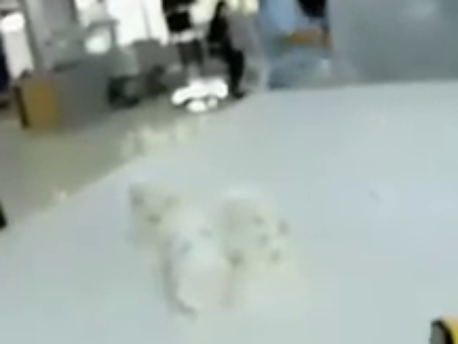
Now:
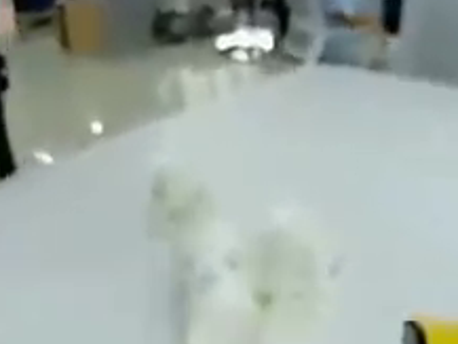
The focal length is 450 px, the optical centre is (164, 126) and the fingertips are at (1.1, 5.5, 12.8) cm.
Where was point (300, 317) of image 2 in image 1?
[269, 271]
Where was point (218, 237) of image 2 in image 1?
[191, 217]
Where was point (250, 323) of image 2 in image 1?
[225, 279]
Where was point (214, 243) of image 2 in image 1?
[188, 222]
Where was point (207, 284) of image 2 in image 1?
[186, 253]
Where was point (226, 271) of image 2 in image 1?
[200, 239]
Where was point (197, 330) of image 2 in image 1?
[182, 288]
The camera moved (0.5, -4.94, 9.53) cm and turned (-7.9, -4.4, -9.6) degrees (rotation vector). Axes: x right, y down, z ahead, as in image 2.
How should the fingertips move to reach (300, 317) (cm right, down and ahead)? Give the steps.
Same point in image 1: (269, 271)
Lens distortion: too large to triangulate
Depth ~ 31.9 cm
Right of the camera ~ 10.7 cm
Down from the camera ~ 15.0 cm
Offset = (right, down, depth) - fingertips = (10.7, 15.0, 31.9) - (1.1, 5.5, 12.8) = (9.6, 9.5, 19.1) cm
Between the fingers? no
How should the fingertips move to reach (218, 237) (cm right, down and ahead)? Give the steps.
Same point in image 1: (191, 217)
Lens distortion: small
Without the rotation = (191, 217) rotated by (7.9, 4.4, 9.6) degrees = (215, 160)
Shift in y = 160 - 237 = -77 px
Pixels from centre = 160 - 126 = 34 px
Depth = (focal length * move down - pixels from centre * move ahead) / shift = (450 * (-4.94) - 34 * 9.53) / (-77) = (-2223 - 324.02) / (-77) = -2547.02 / (-77) = 33.1 cm
Right of the camera ~ 4.0 cm
Down from the camera ~ 8.4 cm
Offset = (right, down, depth) - fingertips = (4.0, 8.4, 33.1) - (1.1, 5.5, 12.8) = (2.9, 2.9, 20.3) cm
Between the fingers? no
